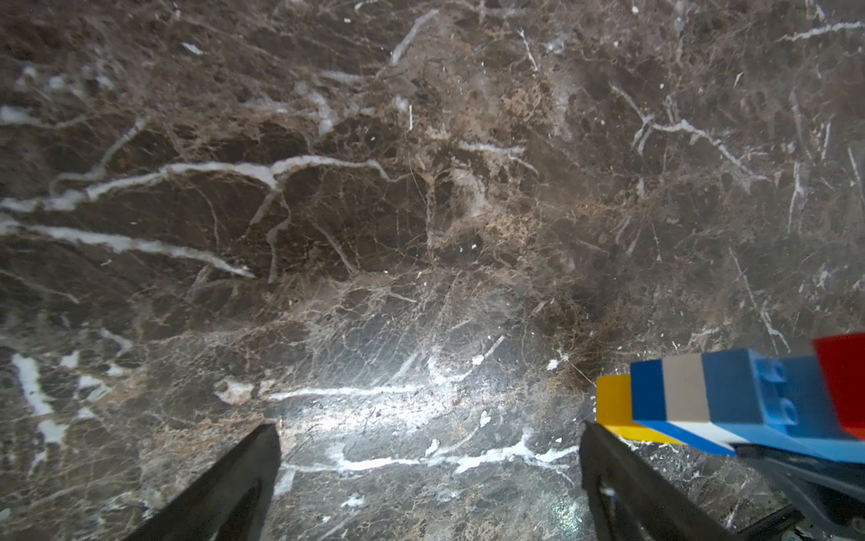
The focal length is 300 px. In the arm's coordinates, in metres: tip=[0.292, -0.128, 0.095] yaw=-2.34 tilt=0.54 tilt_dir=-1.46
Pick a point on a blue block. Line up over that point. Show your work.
Blue block: at (730, 398)
Where the gripper would land: (376, 356)
Error right in the image ≈ 0.144 m
Error up in the image ≈ -0.007 m
Image right, in the arm's axes = (cos(yaw), sin(yaw)) = (cos(-2.34), sin(-2.34)) = (-0.696, -0.718)
Image up, in the arm's axes = (-sin(yaw), cos(yaw)) = (0.718, -0.696)
Move = error right · image right + error up · image up = 0.144 · (-0.696, -0.718) + (-0.007) · (0.718, -0.696) = (-0.105, -0.099) m
Target = tip + move = (0.292, -0.128) + (-0.105, -0.099) = (0.187, -0.227) m
Length of the move = √((-0.105)² + (-0.099)²) = 0.144 m
Already lined up (within 0.02 m)? 0.144 ≥ 0.02, so no
